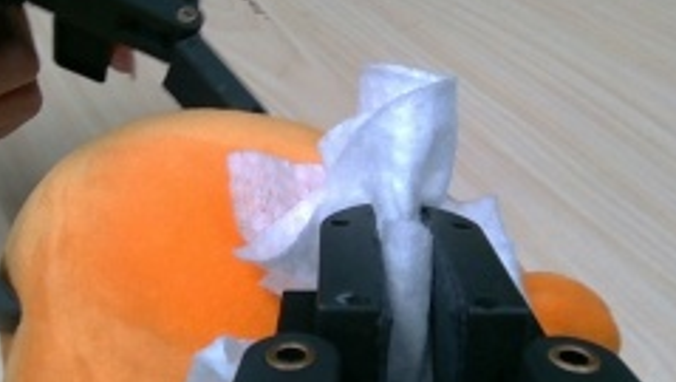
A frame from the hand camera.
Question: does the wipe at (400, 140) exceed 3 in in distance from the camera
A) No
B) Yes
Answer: B

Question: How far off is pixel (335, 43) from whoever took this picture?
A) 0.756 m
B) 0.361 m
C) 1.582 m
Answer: B

